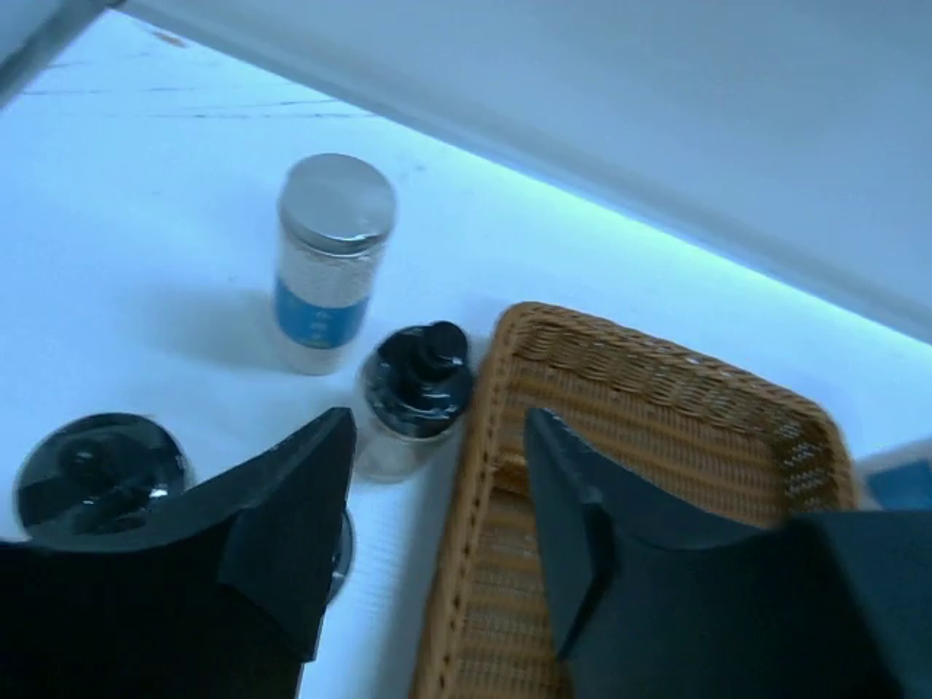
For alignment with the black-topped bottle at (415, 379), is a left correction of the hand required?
Yes
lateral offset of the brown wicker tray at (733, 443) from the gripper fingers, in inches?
9.2 in right
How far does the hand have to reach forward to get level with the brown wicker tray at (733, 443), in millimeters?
160 mm
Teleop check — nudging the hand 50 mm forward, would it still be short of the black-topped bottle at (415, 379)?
Yes
